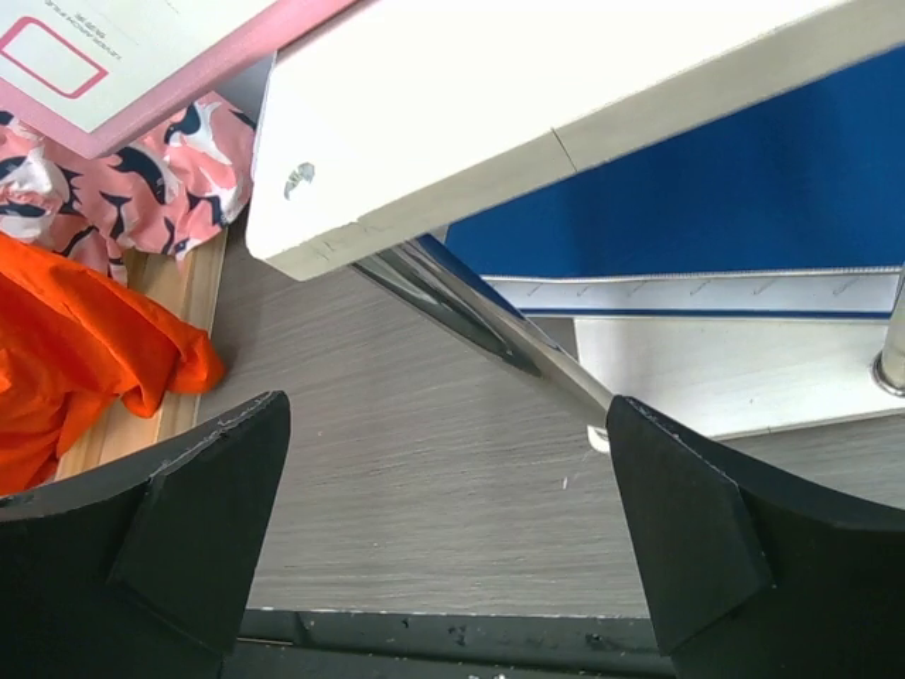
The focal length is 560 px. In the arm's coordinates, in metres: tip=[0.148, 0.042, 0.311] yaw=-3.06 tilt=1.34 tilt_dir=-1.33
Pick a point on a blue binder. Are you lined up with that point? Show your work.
Blue binder: pixel (784, 190)
Where the gripper would land if lowered vertically: (689, 516)
Error right in the picture ≈ 0.100 m
Error up in the picture ≈ 0.151 m
Picture right, in the arm's axes = (cos(yaw), sin(yaw)) = (cos(-3.06), sin(-3.06)) = (-0.997, -0.082)
Picture up, in the arm's axes = (-sin(yaw), cos(yaw)) = (0.082, -0.997)
Move = error right × picture right + error up × picture up = 0.100 × (-0.997, -0.082) + 0.151 × (0.082, -0.997) = (-0.087, -0.159) m
Goal = tip + move = (0.148, 0.042) + (-0.087, -0.159) = (0.061, -0.117) m
Length of the move = √((-0.087)² + (-0.159)²) = 0.181 m
Lined up (within 0.02 m)? 0.181 ≥ 0.02, so no
